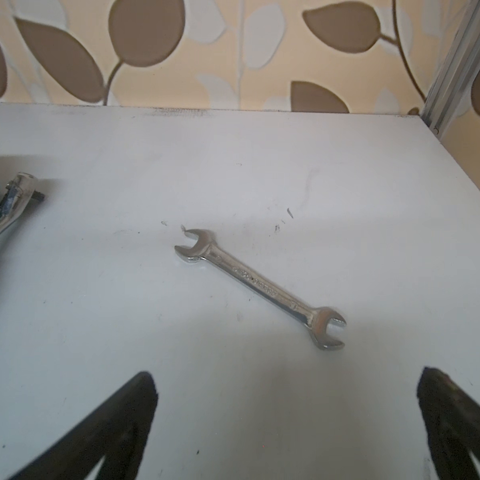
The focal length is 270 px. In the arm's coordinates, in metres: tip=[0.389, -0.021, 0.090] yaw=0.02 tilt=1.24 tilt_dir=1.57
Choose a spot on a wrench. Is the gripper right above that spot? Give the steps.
Wrench: at (258, 287)
Going straight down, the gripper lands at: (270, 437)
Gap right in the picture ≈ -0.011 m
Gap up in the picture ≈ 0.084 m
Picture right, in the arm's axes = (cos(yaw), sin(yaw)) = (cos(0.02), sin(0.02)) = (1.000, 0.020)
Picture up, in the arm's axes = (-sin(yaw), cos(yaw)) = (-0.020, 1.000)
Move = gap right × picture right + gap up × picture up = -0.011 × (1.000, 0.020) + 0.084 × (-0.020, 1.000) = (-0.013, 0.084) m
Target = tip + move = (0.389, -0.021) + (-0.013, 0.084) = (0.376, 0.063) m
Distance to move = √((-0.013)² + 0.084²) = 0.085 m
Lined up (within 0.02 m)? 0.085 ≥ 0.02, so no
